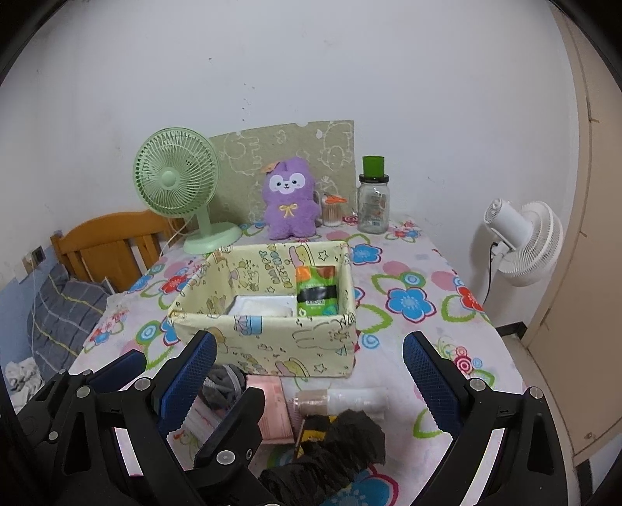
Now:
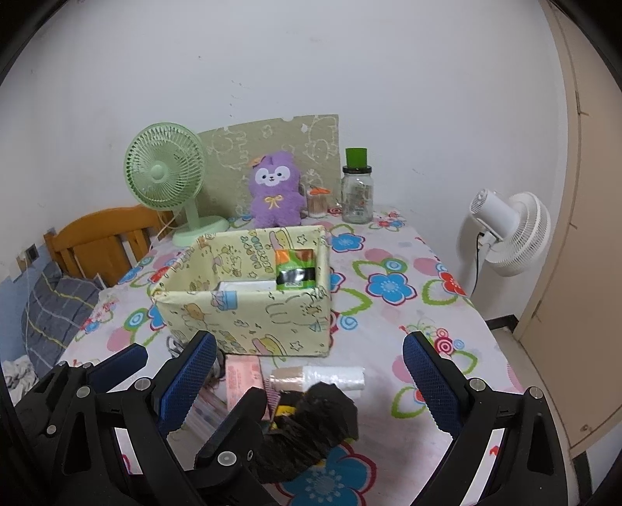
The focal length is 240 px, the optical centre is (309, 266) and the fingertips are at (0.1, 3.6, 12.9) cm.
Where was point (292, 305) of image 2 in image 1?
[320, 331]
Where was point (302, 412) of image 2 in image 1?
[332, 441]
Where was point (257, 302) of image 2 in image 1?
[284, 328]
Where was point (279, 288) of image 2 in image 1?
[300, 306]
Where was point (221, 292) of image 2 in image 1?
[244, 317]
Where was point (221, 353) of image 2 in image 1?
[242, 373]
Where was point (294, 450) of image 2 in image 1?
[324, 477]
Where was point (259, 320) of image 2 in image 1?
[284, 345]
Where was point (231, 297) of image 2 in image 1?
[255, 322]
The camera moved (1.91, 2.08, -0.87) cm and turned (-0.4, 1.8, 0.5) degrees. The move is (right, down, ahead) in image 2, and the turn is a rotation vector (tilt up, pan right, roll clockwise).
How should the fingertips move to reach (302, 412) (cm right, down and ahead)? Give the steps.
Same point in image 1: (332, 441)
Lens distortion: too large to triangulate
Depth by eye ≈ 15.7 cm
Right of the camera ≈ -0.5 cm
Down from the camera ≈ 11.0 cm
Offset = (right, down, depth) - fingertips = (-0.5, 11.0, 15.7) - (0.1, 3.6, 12.9) = (-0.6, 7.4, 2.8) cm
Between the fingers? no
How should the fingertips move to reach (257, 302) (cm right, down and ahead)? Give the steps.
Same point in image 1: (284, 328)
Lens distortion: small
Corrected for the turn = (284, 328) rotated by (0.4, -1.8, -0.5) degrees = (277, 327)
Shift in y = 327 - 302 = 25 px
Pixels from centre = 327 - 266 = 61 px
Depth = (focal length · move down - pixels from centre · move ahead) / shift = (240 · 2.08 - 61 · (-0.87)) / 25 = (499.2 - (-53.07)) / 25 = 552.27 / 25 = 22.1 cm
Right of the camera = (x - centre x) · depth / focal length = (257 - 309) · 22.1 / 240 = -4.8 cm
Down from the camera = (y - centre y) · depth / focal length = (302 - 266) · 22.1 / 240 = 3.3 cm
Offset = (right, down, depth) - fingertips = (-4.8, 3.3, 22.1) - (0.1, 3.6, 12.9) = (-4.9, -0.3, 9.2) cm
Between the fingers? no
